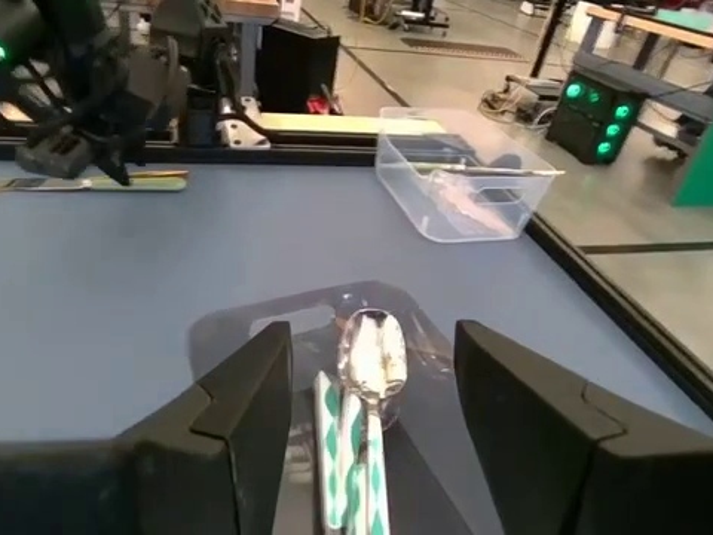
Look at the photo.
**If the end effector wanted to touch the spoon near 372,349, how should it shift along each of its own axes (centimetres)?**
1.9 to the right, then 9.3 down, then 15.7 forward

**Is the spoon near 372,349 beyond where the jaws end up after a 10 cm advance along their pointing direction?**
Yes.

